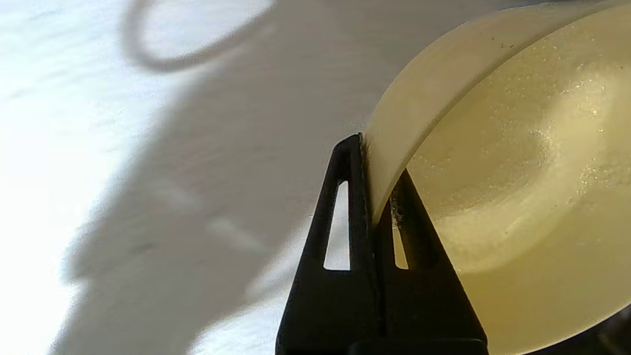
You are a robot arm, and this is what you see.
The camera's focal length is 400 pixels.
> Estimate the distance from the camera to the spot at pixel 223,165.
Depth: 9.4 inches.
> Checking: how far is the spot at pixel 257,238 from my camera right now?
Somewhere near 10.1 inches.
> How far does the wet bowl at 542,188 lie from the point of view of this shot?
I'd estimate 6.3 inches.
> If you measured from the camera, would the spot at pixel 112,80 or the spot at pixel 176,240 be closer?
The spot at pixel 112,80.
> The spot at pixel 262,118 — depth?
9.1 inches or so.
